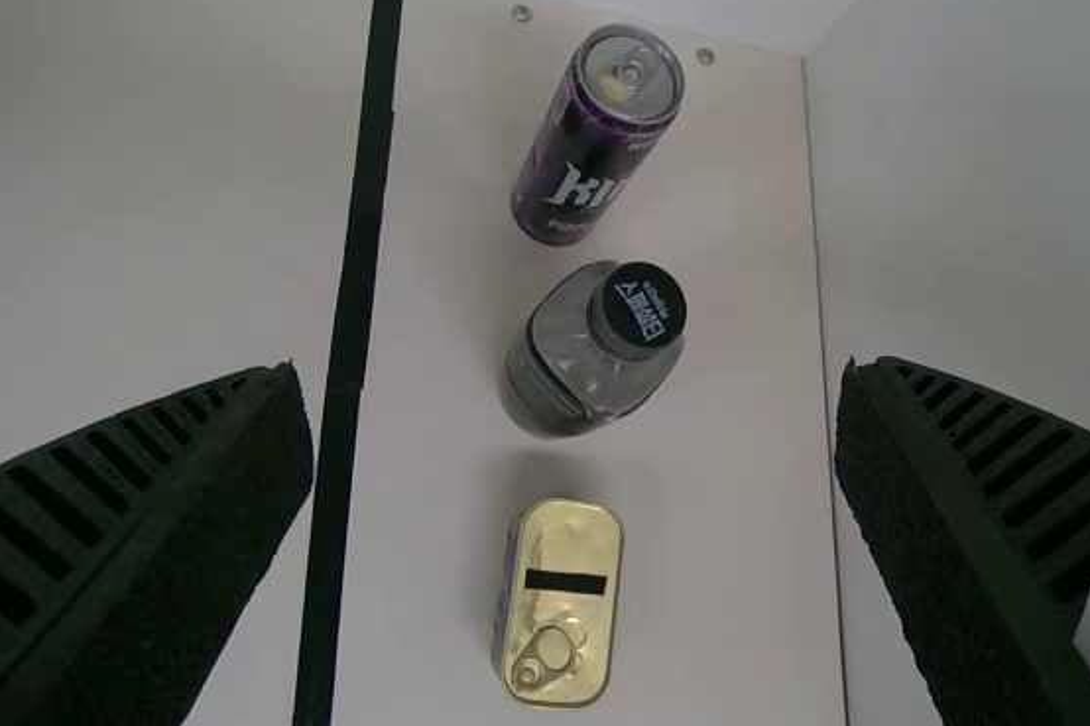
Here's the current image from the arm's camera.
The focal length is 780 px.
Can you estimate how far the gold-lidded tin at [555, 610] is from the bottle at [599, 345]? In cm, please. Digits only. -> 15.1
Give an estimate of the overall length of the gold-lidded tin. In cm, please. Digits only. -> 10.1
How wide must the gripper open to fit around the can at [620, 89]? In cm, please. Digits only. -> 5.2
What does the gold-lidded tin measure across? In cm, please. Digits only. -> 5.9
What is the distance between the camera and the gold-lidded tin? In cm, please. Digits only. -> 39.1
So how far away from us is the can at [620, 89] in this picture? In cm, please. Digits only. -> 36.6
